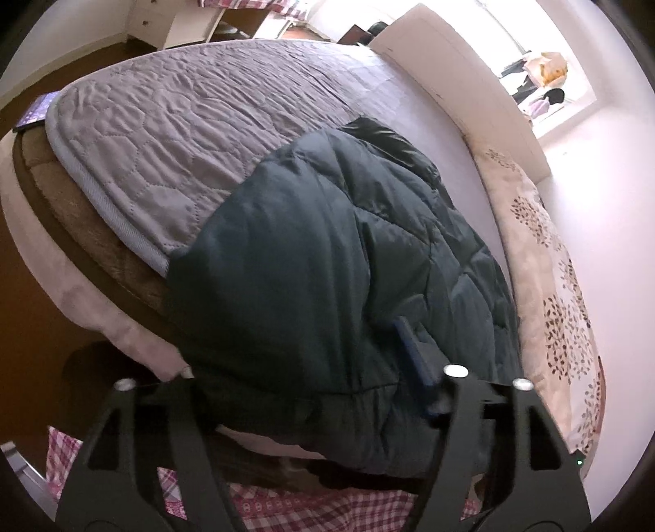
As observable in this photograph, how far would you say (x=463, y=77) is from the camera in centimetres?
125.1

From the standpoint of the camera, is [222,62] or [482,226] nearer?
[222,62]

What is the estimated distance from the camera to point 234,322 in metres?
0.079

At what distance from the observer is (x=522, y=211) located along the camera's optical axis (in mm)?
924

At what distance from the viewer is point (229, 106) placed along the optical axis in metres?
0.227

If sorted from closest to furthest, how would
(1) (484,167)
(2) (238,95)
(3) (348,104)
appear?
(2) (238,95) → (3) (348,104) → (1) (484,167)

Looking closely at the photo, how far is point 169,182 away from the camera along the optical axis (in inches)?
6.02

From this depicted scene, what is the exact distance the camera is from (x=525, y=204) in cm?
96.4

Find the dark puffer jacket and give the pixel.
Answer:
[328,254]

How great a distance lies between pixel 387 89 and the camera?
742 millimetres

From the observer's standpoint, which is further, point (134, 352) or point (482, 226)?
point (482, 226)

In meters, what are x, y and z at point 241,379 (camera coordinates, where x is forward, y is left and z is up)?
(0.082, 0.031, -0.044)

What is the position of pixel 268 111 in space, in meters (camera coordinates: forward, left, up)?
(0.262, 0.071, 0.186)

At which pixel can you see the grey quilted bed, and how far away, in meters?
[172, 135], 0.167 meters

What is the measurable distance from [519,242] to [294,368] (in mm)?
1067

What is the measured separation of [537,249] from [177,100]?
1228mm

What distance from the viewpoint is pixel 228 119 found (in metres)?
0.217

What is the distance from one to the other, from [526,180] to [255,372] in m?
1.738

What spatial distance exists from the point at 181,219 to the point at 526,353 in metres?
0.818
